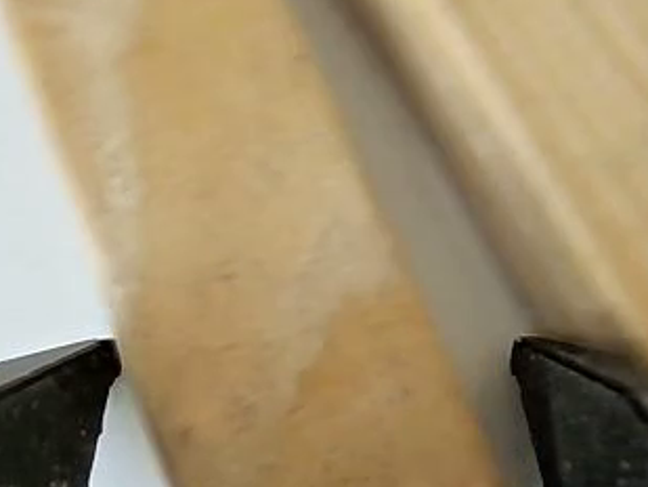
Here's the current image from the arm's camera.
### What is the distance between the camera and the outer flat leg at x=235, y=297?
3 inches.

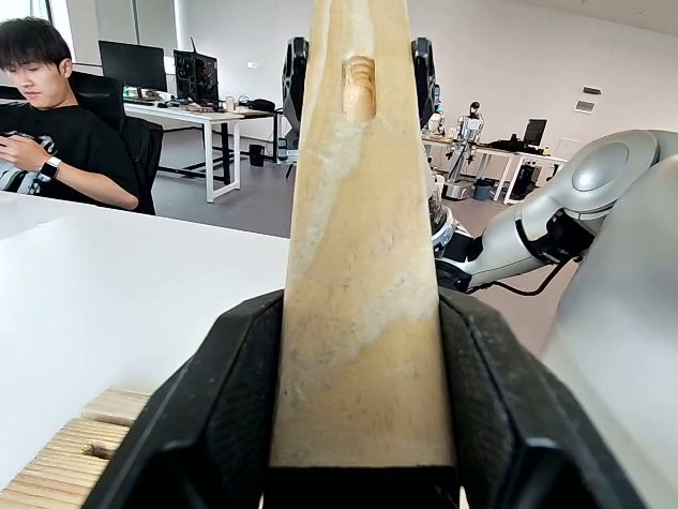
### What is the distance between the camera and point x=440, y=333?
3 inches.

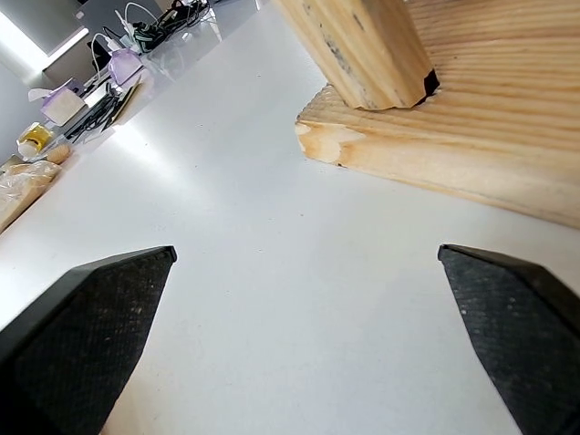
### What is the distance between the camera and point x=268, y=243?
6 inches.

